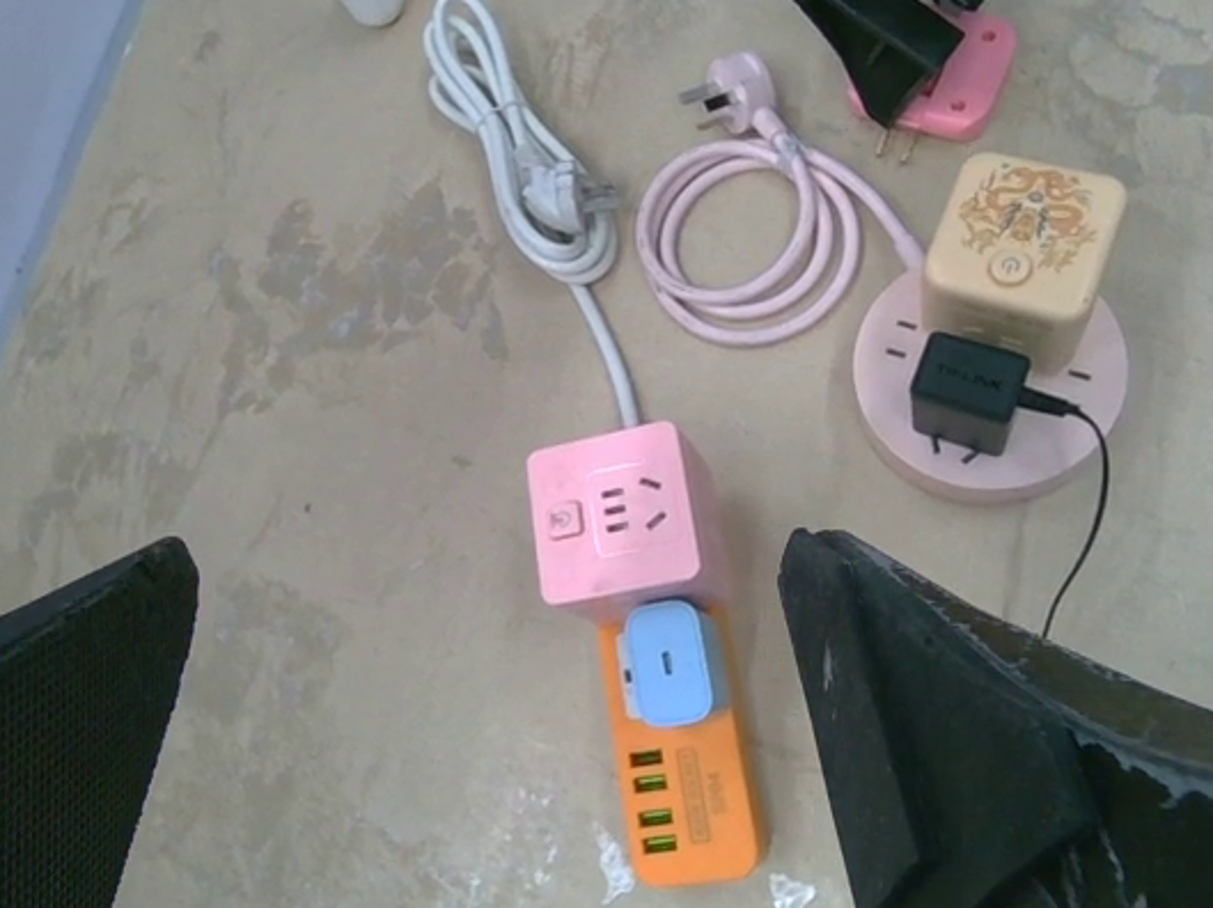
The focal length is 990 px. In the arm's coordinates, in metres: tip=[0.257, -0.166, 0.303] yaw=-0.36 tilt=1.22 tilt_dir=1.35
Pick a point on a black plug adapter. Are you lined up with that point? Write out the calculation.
Black plug adapter: at (966, 388)
Spot straight below the gripper: (794, 678)
Error right in the image ≈ 0.078 m
Error up in the image ≈ 0.089 m
Image right, in the arm's axes = (cos(yaw), sin(yaw)) = (cos(-0.36), sin(-0.36)) = (0.936, -0.352)
Image up, in the arm's axes = (-sin(yaw), cos(yaw)) = (0.352, 0.936)
Move = error right × image right + error up × image up = 0.078 × (0.936, -0.352) + 0.089 × (0.352, 0.936) = (0.104, 0.056) m
New position = tip + move = (0.257, -0.166) + (0.104, 0.056) = (0.361, -0.110) m
Length of the move = √(0.104² + 0.056²) = 0.118 m
Lined up (within 0.02 m)? 0.118 ≥ 0.02, so no
